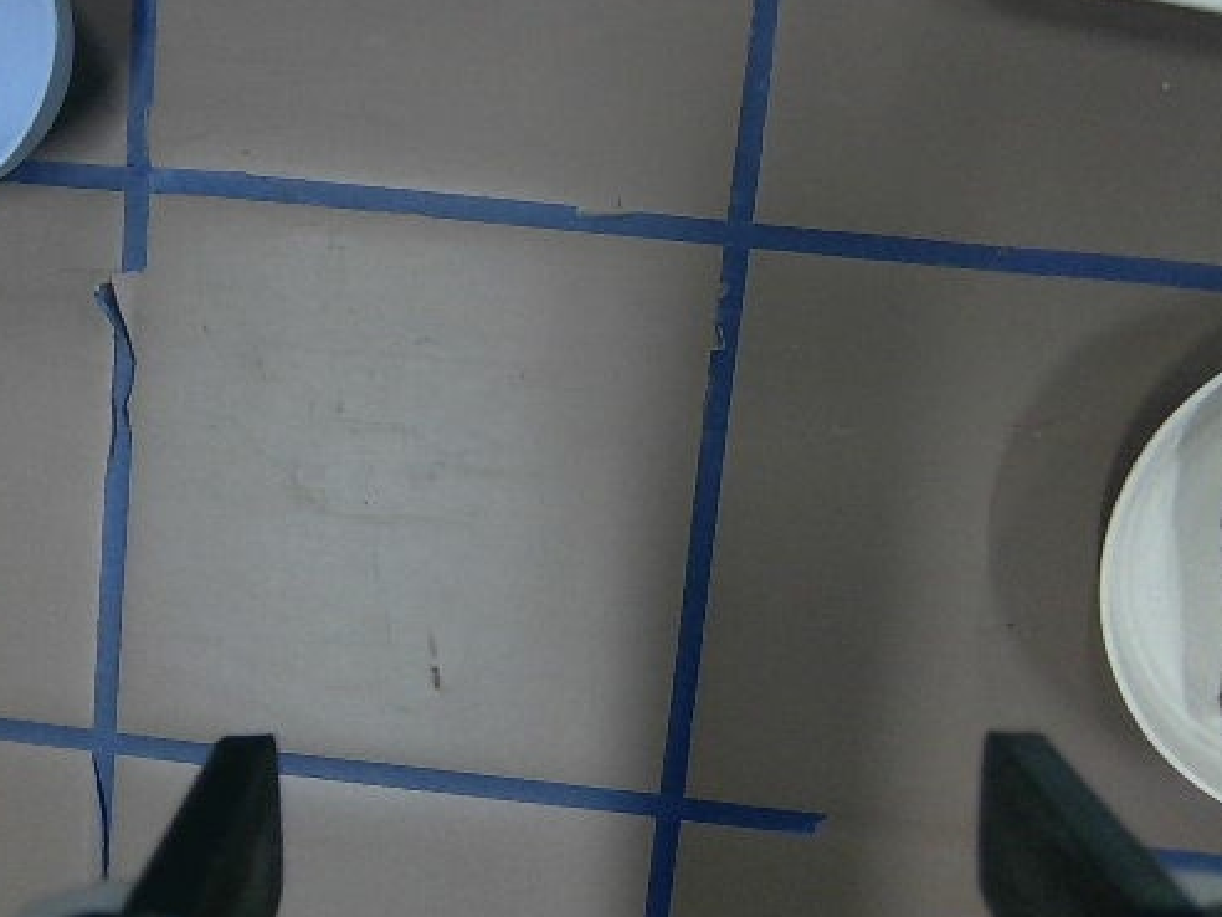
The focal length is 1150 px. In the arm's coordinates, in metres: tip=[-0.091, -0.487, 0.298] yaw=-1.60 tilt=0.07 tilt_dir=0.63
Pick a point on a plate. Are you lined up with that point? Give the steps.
Plate: pixel (1161, 575)
Going straight down, the gripper lands at: (598, 444)
Error right in the image ≈ 0.219 m
Error up in the image ≈ -0.055 m
Image right, in the arm's axes = (cos(yaw), sin(yaw)) = (cos(-1.60), sin(-1.60)) = (-0.029, -1.000)
Image up, in the arm's axes = (-sin(yaw), cos(yaw)) = (1.000, -0.029)
Move = error right × image right + error up × image up = 0.219 × (-0.029, -1.000) + (-0.055) × (1.000, -0.029) = (-0.061, -0.217) m
Target = tip + move = (-0.091, -0.487) + (-0.061, -0.217) = (-0.152, -0.704) m
Distance to move = √((-0.061)² + (-0.217)²) = 0.225 m
Lined up (within 0.02 m)? 0.225 ≥ 0.02, so no
